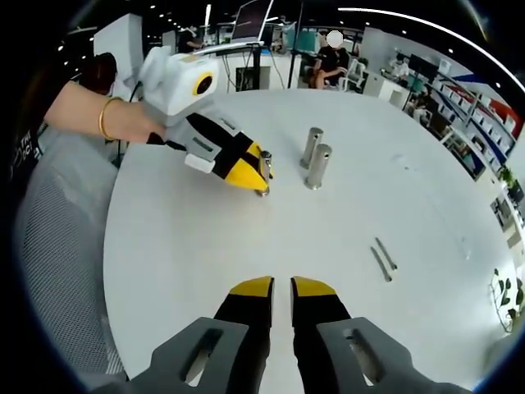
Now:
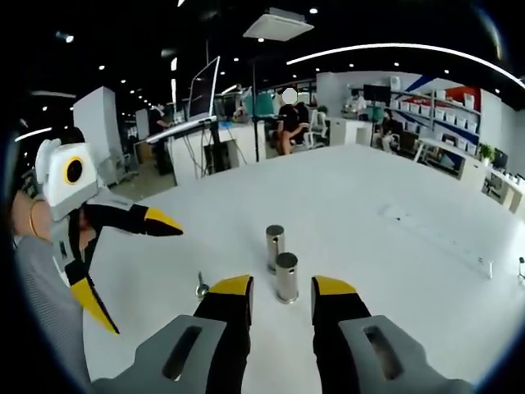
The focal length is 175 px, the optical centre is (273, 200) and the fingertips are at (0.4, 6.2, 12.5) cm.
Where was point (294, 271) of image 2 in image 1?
[328, 156]
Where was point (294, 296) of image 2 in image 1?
[318, 184]
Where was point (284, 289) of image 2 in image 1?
[312, 174]
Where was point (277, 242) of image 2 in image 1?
[316, 139]
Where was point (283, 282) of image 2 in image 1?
[314, 168]
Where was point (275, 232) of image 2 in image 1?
[316, 131]
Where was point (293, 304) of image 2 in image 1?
[317, 190]
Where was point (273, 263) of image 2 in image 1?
[307, 159]
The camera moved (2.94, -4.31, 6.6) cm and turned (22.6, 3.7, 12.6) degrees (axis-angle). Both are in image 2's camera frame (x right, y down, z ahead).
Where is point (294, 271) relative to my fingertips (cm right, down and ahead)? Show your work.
Match in image 1: (328, 156)
Lens distortion: too large to triangulate
Depth: about 14.2 cm
Right of the camera: about 1.8 cm
Down from the camera: about 6.1 cm
Offset = (right, down, depth) - fingertips = (1.8, 6.1, 14.2) - (0.4, 6.2, 12.5) = (1.4, -0.1, 1.7) cm
If I closed now, would that point be between the fingertips? no
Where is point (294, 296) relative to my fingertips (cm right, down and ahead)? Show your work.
Match in image 1: (318, 184)
Lens distortion: too large to triangulate
Depth: about 16.6 cm
Right of the camera: about 2.3 cm
Down from the camera: about 10.3 cm
Offset = (right, down, depth) - fingertips = (2.3, 10.3, 16.6) - (0.4, 6.2, 12.5) = (1.9, 4.1, 4.1) cm
If I closed now, would that point be between the fingertips? no
